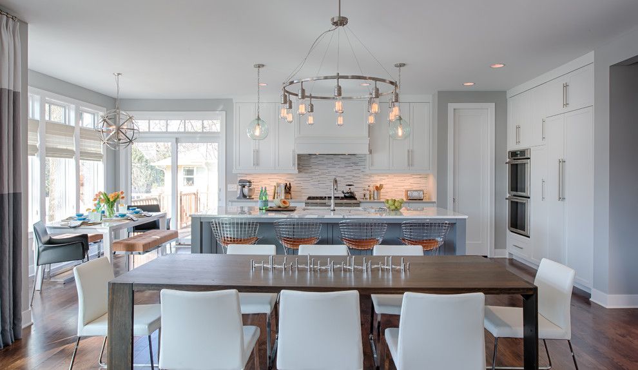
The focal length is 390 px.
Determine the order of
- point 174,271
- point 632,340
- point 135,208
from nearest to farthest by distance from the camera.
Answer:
point 174,271, point 632,340, point 135,208

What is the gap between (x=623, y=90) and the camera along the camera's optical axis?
3.89 meters

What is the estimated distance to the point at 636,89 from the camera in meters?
3.88

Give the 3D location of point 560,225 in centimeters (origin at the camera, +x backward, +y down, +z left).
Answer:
(-479, 49, -294)

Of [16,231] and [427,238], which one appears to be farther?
[427,238]

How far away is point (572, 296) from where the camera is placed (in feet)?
14.1

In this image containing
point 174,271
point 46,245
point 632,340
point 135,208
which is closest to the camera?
point 174,271

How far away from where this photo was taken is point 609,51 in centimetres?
388

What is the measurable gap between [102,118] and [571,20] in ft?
17.2

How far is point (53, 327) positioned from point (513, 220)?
19.3 ft

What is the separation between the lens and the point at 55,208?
18.1 feet

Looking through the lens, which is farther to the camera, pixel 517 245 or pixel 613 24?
pixel 517 245

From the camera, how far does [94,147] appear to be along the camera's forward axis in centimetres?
631

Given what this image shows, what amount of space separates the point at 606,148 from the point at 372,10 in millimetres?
2764

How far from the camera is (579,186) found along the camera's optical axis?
14.5ft

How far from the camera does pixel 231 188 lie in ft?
22.2

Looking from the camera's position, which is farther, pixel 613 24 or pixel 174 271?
pixel 613 24

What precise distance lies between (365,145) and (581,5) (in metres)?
3.64

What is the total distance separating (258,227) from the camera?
4.34 metres

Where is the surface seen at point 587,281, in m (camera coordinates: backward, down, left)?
(-4.28, 1.05, -2.93)

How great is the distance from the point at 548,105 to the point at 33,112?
260 inches

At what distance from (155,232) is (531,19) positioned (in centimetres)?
500

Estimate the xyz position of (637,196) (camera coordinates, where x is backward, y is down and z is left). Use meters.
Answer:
(-3.91, 0.11, -3.18)
